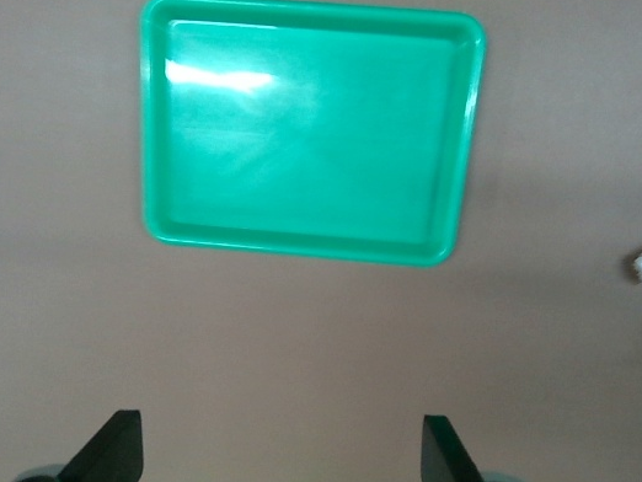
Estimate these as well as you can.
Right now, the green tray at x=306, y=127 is 15.7 inches from the gripper tips.
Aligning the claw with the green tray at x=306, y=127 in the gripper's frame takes 0.1 inches to the right and 6.9 inches up.
